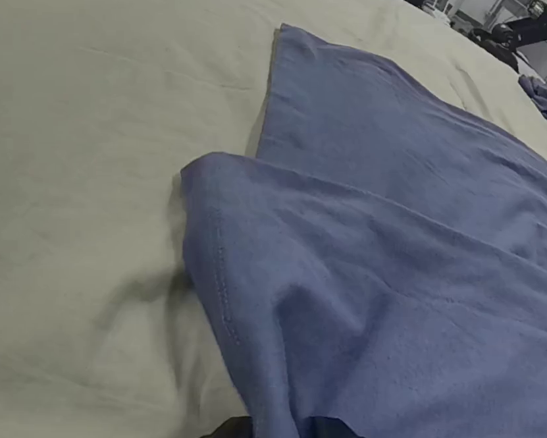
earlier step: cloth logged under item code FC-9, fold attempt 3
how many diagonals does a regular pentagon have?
A regular pentagon has five diagonals.
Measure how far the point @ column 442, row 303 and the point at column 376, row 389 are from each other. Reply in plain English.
The vector from the point @ column 442, row 303 to the point at column 376, row 389 has a length of 5.8 centimetres.
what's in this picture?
A blue-purple piece of fabric is partly lifted or folded over on a pale cloth-like surface, with dark gripper tips at the bottom edge.
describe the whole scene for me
A blue-purple cloth with a stitched hem lies on a pale, slightly wrinkled fabric surface, with one part folded or raised over another. Two dark gripper tips show at the bottom edge, right by the cloth. Some dark equipment and another bit of bluish fabric are visible in the top right corner.
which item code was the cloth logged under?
It was logged under FC-9.
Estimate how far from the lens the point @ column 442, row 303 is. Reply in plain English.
The image puts the point @ column 442, row 303 at a depth of 15.2 centimetres.
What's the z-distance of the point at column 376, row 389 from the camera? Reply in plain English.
Along the camera's viewing axis, the point at column 376, row 389 is 11.6 centimetres out.
